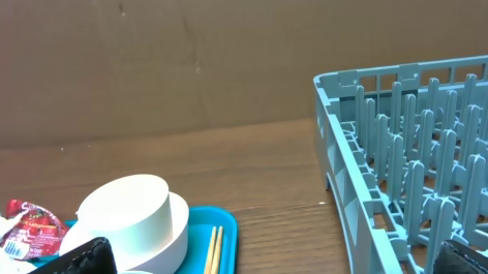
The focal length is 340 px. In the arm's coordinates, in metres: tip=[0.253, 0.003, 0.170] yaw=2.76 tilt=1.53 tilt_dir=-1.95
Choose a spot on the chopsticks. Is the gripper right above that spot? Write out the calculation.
Chopsticks: pixel (212, 272)
Going straight down, the gripper lands: below the picture
Gap right in the picture ≈ -0.079 m
Gap up in the picture ≈ 0.155 m
Picture right, in the arm's axes = (cos(yaw), sin(yaw)) = (cos(2.76), sin(2.76)) = (-0.928, 0.372)
Picture up, in the arm's axes = (-sin(yaw), cos(yaw)) = (-0.372, -0.928)
Move = gap right × picture right + gap up × picture up = -0.079 × (-0.928, 0.372) + 0.155 × (-0.372, -0.928) = (0.016, -0.173) m
New position = tip + move = (0.253, 0.003) + (0.016, -0.173) = (0.269, -0.170) m
Length of the move = √(0.016² + (-0.173)²) = 0.174 m
Lined up (within 0.02 m)? 0.174 ≥ 0.02, so no
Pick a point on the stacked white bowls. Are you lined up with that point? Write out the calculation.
Stacked white bowls: pixel (131, 220)
Going straight down, the gripper lands: below the picture
Gap right in the picture ≈ -0.128 m
Gap up in the picture ≈ 0.142 m
Picture right, in the arm's axes = (cos(yaw), sin(yaw)) = (cos(2.76), sin(2.76)) = (-0.928, 0.372)
Picture up, in the arm's axes = (-sin(yaw), cos(yaw)) = (-0.372, -0.928)
Move = gap right × picture right + gap up × picture up = -0.128 × (-0.928, 0.372) + 0.142 × (-0.372, -0.928) = (0.066, -0.179) m
New position = tip + move = (0.253, 0.003) + (0.066, -0.179) = (0.319, -0.176) m
Length of the move = √(0.066² + (-0.179)²) = 0.191 m
Lined up (within 0.02 m)? 0.191 ≥ 0.02, so no
